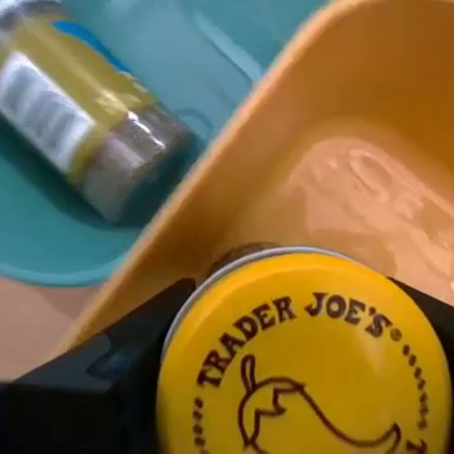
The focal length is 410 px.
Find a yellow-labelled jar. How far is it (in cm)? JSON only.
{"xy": [56, 102], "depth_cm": 13.3}
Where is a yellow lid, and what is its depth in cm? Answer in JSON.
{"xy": [304, 366], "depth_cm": 6.7}
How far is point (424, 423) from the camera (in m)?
0.066
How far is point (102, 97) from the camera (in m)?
0.136
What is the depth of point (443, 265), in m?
0.166
